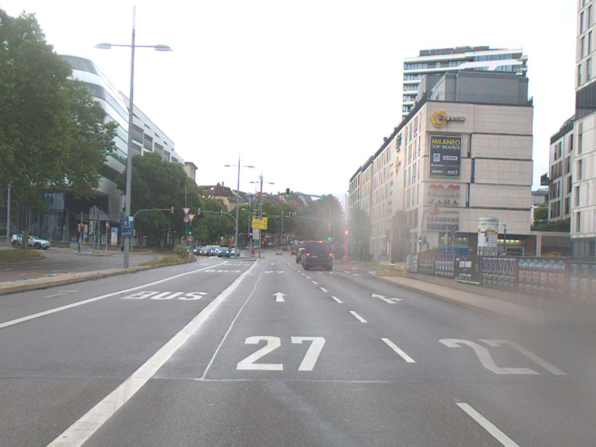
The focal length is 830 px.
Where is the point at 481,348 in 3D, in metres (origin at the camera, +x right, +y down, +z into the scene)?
(2.90, 1.89, 13.08)

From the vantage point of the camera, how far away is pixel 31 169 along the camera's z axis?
58.9 m

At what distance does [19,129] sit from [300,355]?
4816 cm

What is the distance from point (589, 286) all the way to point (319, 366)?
8873 mm

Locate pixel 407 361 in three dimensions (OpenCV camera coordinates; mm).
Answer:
(1501, 1811, 11330)

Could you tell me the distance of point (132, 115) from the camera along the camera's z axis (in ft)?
159

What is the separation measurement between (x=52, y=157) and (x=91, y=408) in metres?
58.1

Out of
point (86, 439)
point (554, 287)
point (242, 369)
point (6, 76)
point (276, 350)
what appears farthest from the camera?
point (6, 76)

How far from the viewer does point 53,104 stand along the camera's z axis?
5603 centimetres

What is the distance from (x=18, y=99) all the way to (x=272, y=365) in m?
47.1

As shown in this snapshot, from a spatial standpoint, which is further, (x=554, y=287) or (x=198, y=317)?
(x=554, y=287)

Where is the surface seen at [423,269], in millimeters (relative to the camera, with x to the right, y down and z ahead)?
(5684, 1994, 37421)

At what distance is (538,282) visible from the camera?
68.1ft

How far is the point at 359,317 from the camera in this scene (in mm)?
18749

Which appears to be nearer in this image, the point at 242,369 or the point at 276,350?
the point at 242,369

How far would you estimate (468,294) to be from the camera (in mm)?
26603

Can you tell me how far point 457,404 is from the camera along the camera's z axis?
328 inches

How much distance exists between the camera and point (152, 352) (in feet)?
39.3

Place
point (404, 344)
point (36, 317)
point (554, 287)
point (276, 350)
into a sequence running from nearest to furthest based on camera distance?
point (276, 350)
point (404, 344)
point (36, 317)
point (554, 287)

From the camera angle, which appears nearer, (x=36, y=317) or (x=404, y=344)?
(x=404, y=344)

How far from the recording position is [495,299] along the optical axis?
23762 mm

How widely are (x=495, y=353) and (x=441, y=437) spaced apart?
6.14m

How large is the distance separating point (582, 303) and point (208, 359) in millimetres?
9612
